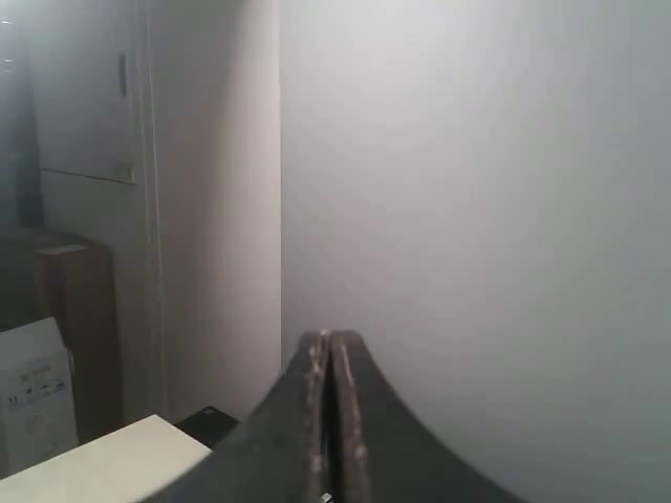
**Verify: pixel (504, 191) has smaller depth from the camera than pixel (185, 263). Write 1 for yes and 0 for no.**
1

**Verify: pixel (153, 266) has smaller depth from the camera than pixel (252, 361). Write 1 for yes and 0 for no.**
0

**Verify: pixel (622, 114) has smaller depth from the camera than pixel (250, 235). Write 1 for yes and 0 for no.**
1

